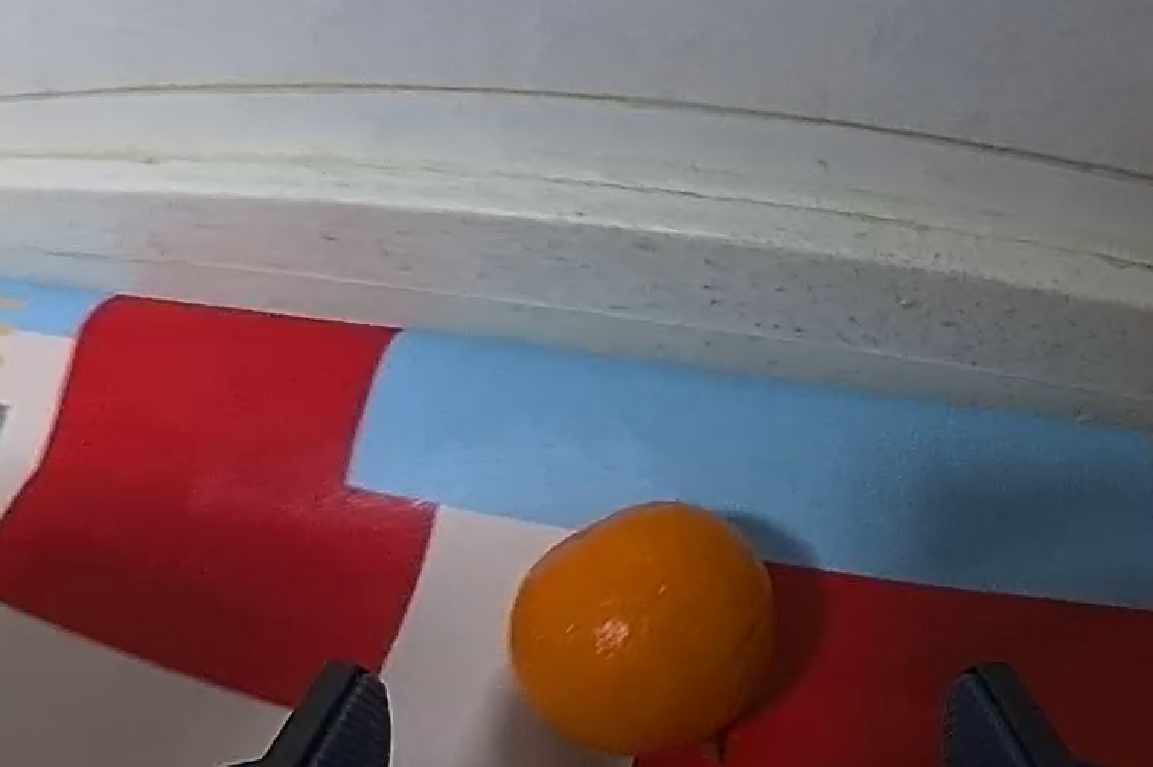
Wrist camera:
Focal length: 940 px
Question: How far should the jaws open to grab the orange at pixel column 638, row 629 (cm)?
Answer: Approx. 3.9cm

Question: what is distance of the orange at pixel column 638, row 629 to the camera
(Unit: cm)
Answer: Approx. 12.6cm

